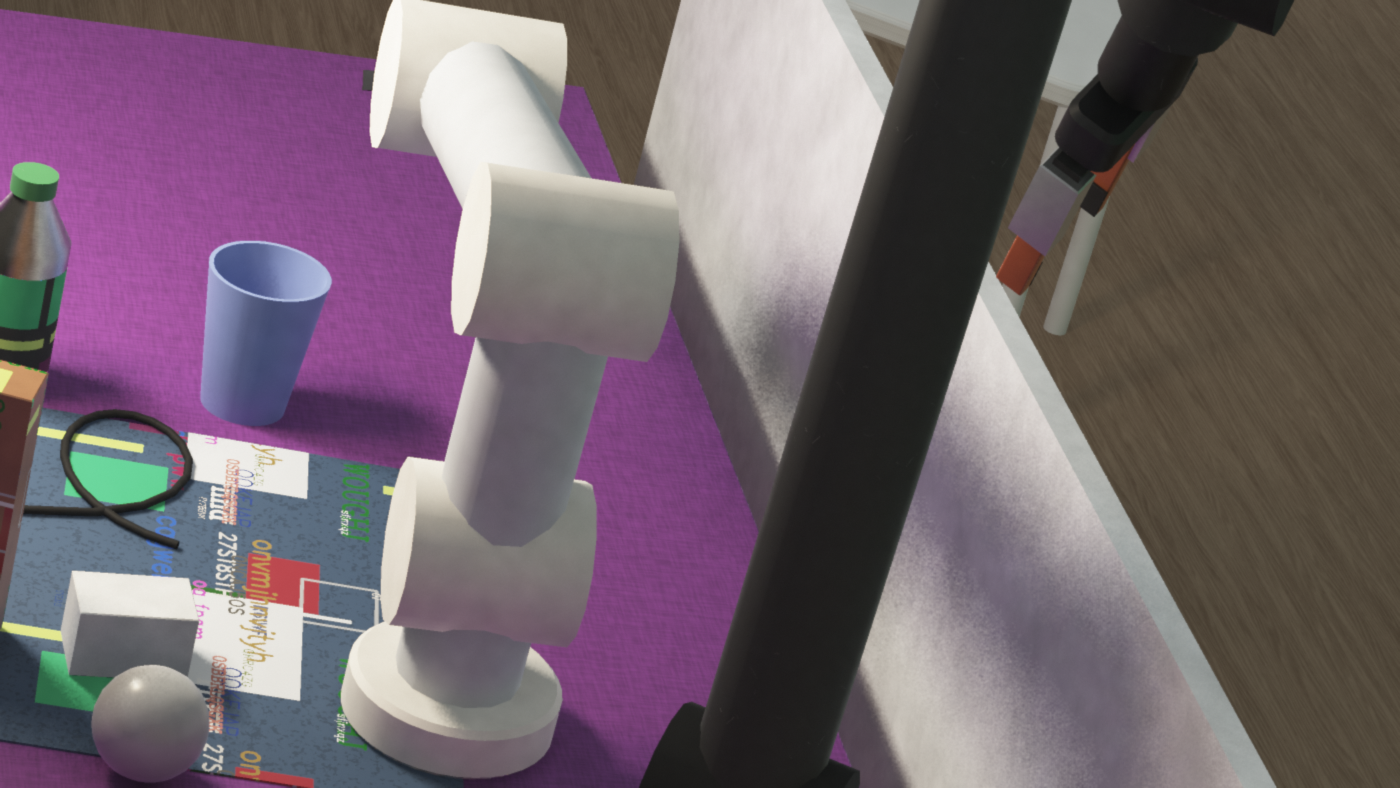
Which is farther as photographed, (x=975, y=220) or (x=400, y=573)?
(x=400, y=573)

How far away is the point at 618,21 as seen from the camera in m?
5.105

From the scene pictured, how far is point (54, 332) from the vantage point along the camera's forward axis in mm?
2546

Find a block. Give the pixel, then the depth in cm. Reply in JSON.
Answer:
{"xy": [128, 623], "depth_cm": 227.3}

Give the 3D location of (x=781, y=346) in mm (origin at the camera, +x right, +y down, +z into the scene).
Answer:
(60, -35, 2845)

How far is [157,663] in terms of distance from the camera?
2.293 meters

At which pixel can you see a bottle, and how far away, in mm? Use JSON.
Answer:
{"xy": [31, 266], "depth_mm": 2495}

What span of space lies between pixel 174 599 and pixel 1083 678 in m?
0.540

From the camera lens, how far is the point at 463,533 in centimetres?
223.0

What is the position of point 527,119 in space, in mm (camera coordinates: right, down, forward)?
(-103, -164, 2307)

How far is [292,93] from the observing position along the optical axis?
306.4 centimetres

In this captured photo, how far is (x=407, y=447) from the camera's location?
8.585 feet

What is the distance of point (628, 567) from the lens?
2.548 m

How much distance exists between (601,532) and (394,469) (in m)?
0.145

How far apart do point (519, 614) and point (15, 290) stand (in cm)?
46.5

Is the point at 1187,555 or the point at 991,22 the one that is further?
the point at 1187,555

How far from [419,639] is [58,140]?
76.5 centimetres

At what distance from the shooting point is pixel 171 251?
2.782 meters

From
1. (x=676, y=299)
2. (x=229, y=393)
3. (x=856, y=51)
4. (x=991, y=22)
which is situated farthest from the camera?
(x=676, y=299)
